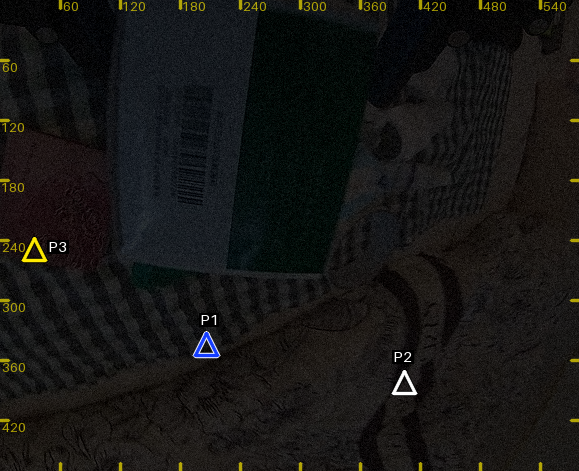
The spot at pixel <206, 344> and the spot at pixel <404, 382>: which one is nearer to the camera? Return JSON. {"result": "spot at pixel <206, 344>"}
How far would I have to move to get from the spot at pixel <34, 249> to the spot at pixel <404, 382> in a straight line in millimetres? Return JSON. {"result_mm": 502}
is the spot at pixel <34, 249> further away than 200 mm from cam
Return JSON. {"result": false}
